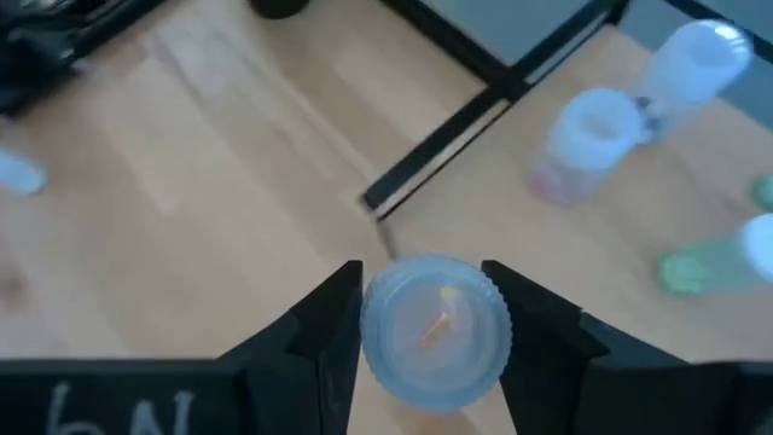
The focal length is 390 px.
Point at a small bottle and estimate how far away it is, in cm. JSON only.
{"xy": [594, 134], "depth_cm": 16.2}
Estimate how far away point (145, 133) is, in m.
0.427
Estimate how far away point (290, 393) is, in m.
0.049
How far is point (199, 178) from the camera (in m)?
0.404
